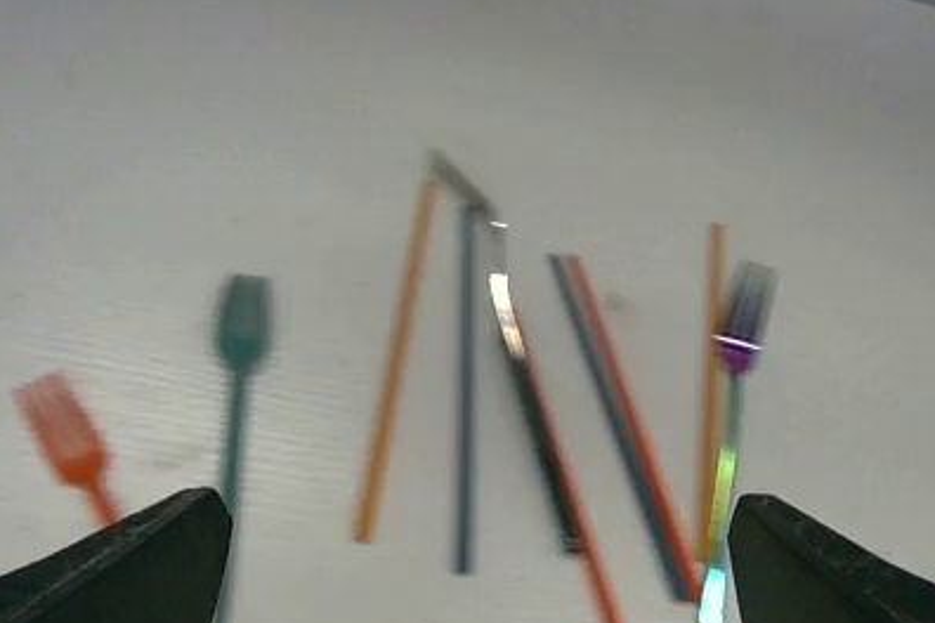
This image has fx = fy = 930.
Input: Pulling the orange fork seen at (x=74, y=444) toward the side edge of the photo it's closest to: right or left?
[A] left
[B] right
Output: [A]
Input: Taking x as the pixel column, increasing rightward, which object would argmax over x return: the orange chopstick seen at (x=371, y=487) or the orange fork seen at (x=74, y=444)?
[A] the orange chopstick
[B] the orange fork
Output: [A]
